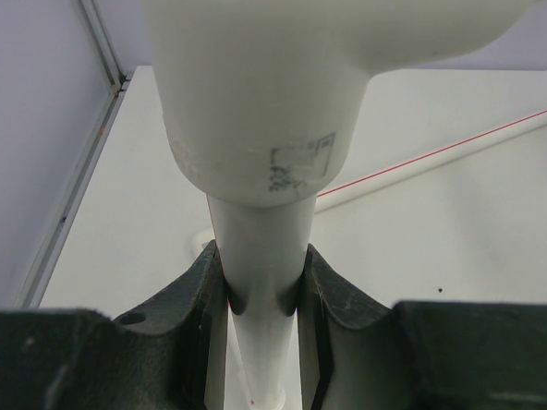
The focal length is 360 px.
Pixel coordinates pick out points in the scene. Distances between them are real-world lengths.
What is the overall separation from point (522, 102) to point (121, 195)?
66.3cm

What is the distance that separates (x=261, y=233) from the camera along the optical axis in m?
0.090

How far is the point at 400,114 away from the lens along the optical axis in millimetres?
595

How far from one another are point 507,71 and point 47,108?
778 millimetres

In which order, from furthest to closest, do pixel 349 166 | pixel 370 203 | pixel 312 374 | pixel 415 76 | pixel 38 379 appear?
pixel 415 76, pixel 349 166, pixel 370 203, pixel 312 374, pixel 38 379

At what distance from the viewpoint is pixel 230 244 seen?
0.323 feet

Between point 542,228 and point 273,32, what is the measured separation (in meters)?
0.543

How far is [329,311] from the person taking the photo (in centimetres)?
7.6

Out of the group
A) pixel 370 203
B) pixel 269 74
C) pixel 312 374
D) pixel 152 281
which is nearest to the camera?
pixel 269 74

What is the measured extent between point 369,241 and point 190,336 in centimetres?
41.2

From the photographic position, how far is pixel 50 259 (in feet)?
1.557

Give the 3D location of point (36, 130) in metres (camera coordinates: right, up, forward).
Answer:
(-0.324, 0.102, 0.489)

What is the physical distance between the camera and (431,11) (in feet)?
0.165

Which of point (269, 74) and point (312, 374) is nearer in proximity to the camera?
point (269, 74)

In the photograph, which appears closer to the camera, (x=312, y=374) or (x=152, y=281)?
(x=312, y=374)

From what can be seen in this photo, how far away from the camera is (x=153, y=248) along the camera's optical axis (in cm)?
45.2

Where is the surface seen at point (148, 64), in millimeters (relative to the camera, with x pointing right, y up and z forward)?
(-236, 265, 679)

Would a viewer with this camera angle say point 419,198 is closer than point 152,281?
No

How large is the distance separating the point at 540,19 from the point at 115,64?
0.739m

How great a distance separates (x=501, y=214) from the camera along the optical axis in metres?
0.478

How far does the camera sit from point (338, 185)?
0.504 m

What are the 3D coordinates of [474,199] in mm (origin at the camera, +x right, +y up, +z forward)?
(273, 7, 492)
